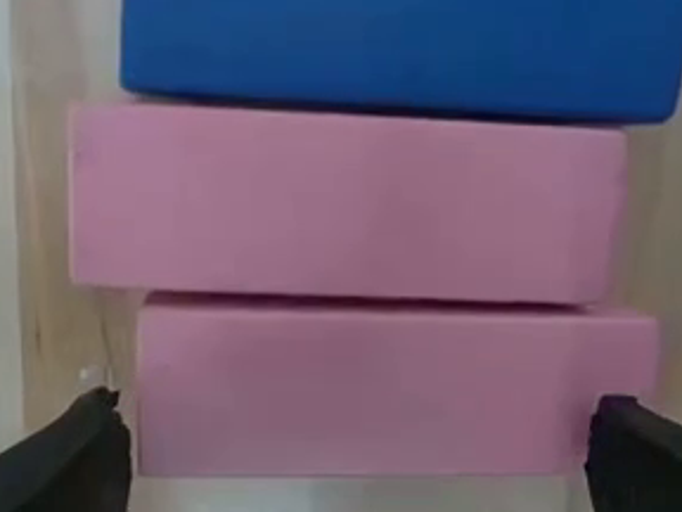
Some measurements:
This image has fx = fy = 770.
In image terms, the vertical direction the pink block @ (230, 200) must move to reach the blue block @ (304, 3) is up.
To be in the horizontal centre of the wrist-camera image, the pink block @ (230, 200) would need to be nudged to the right.
